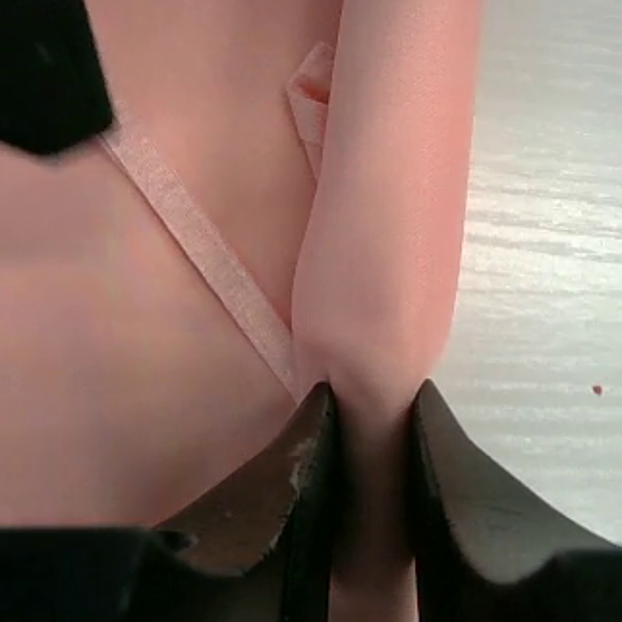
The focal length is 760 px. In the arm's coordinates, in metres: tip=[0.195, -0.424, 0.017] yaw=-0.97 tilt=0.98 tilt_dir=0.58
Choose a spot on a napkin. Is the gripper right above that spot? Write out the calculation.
Napkin: at (396, 186)
Going straight down, the gripper lands at: (369, 399)
Error right in the image ≈ 0.005 m
Error up in the image ≈ 0.041 m
Image right, in the arm's axes = (cos(yaw), sin(yaw)) = (cos(-0.97), sin(-0.97)) = (0.565, -0.825)
Image up, in the arm's axes = (-sin(yaw), cos(yaw)) = (0.825, 0.565)
Move = error right · image right + error up · image up = 0.005 · (0.565, -0.825) + 0.041 · (0.825, 0.565) = (0.037, 0.019) m
Target = tip + move = (0.195, -0.424) + (0.037, 0.019) = (0.232, -0.405) m
Distance to move = √(0.037² + 0.019²) = 0.042 m
Lined up (within 0.02 m)? 0.042 ≥ 0.02, so no
